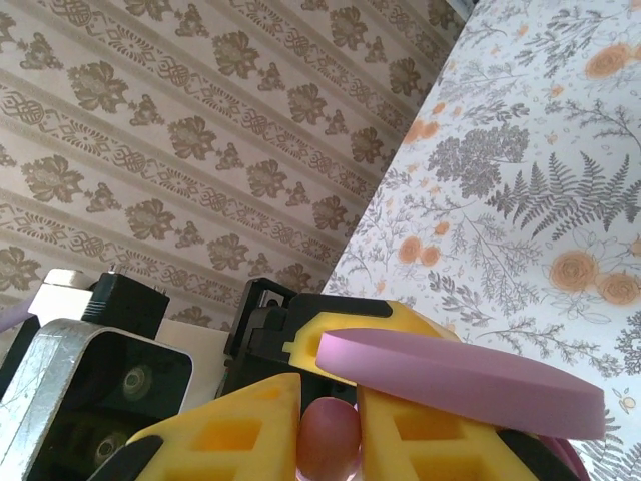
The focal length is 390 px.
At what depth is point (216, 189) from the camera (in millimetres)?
631

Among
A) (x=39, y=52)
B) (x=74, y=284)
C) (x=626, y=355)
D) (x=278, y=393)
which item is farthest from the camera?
(x=39, y=52)

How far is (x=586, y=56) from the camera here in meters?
0.440

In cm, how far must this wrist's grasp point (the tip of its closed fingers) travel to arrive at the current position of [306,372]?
6.3

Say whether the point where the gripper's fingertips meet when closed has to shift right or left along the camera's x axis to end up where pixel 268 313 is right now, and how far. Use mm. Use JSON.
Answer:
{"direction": "left", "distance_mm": 21}

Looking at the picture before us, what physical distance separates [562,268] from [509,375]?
14.11 inches

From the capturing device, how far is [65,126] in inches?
20.60

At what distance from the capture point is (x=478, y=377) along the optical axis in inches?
2.68

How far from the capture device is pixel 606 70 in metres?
0.413

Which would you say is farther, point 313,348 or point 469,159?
point 469,159

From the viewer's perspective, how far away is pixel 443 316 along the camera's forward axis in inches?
18.03

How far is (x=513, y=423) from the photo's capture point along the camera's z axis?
0.211 feet

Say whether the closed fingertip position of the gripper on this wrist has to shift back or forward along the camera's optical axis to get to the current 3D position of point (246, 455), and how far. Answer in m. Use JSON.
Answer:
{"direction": "back", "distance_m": 0.035}

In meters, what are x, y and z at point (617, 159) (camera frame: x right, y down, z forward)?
(0.280, -0.077, 0.369)

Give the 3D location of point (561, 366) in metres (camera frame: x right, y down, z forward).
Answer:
(0.208, 0.110, 0.338)

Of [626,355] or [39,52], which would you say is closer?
[626,355]

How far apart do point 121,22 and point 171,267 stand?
35.6cm

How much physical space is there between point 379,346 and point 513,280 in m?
0.376

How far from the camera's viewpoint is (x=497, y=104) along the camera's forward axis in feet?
1.712

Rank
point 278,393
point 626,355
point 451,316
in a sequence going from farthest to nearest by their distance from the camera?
1. point 451,316
2. point 626,355
3. point 278,393

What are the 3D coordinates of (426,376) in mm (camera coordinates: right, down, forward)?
(19, 25, 72)

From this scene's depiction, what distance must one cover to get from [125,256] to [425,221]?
1.488ft

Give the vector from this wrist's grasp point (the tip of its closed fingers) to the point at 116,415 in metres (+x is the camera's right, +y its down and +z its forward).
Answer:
(-0.057, 0.012, 0.011)

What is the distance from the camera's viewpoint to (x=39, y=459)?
0.285ft

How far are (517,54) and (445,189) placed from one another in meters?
0.208

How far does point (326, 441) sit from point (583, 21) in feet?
1.891

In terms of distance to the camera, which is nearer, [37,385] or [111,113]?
[37,385]
